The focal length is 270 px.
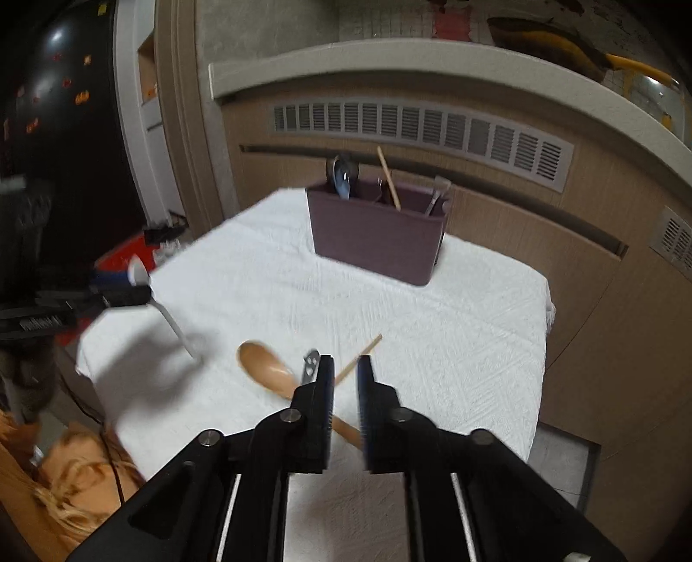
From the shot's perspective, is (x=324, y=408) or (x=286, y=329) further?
(x=286, y=329)

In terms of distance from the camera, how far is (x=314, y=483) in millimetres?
178

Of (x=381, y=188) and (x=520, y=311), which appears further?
(x=381, y=188)

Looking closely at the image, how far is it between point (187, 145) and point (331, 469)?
74.8 centimetres

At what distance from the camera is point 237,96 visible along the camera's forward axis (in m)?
0.500

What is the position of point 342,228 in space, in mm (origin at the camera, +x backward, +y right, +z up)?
(-347, -3, 86)

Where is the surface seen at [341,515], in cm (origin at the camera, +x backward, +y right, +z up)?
(-15.7, -0.3, -17.6)

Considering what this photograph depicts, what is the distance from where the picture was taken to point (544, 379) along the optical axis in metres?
0.472

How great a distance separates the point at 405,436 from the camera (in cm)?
6.7

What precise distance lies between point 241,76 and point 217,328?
22.02 inches

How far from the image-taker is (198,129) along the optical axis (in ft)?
1.704

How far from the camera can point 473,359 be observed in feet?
0.861

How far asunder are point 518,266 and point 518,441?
0.288m

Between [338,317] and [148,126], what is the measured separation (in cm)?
192.6

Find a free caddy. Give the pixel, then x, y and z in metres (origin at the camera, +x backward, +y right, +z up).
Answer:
(376,234), at (-0.326, 0.040, 0.074)

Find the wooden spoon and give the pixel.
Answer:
(270,368)

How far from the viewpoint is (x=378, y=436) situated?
0.071 meters

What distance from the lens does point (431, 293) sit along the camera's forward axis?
1.111 ft
